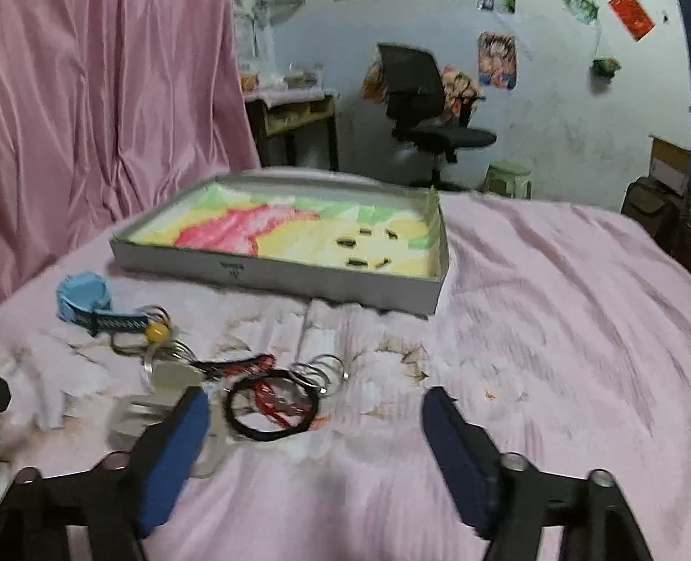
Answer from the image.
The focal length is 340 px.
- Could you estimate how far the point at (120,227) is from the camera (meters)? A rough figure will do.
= 0.44
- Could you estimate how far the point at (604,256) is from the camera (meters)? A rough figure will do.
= 0.38
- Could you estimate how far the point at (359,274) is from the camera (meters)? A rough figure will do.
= 0.27
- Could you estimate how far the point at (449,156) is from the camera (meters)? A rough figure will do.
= 1.69
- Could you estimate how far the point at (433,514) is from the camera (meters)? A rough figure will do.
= 0.13
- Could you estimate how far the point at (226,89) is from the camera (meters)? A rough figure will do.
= 0.96
